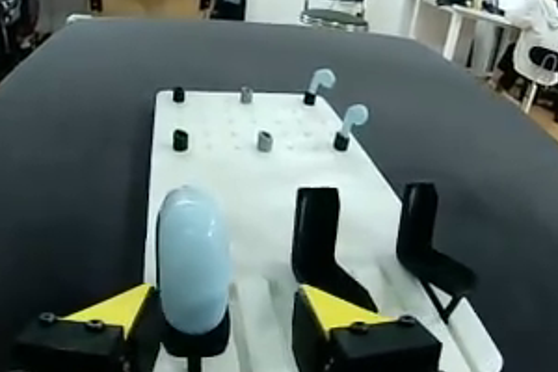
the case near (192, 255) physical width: 2.5 cm.
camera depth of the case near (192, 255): 12.1 cm.
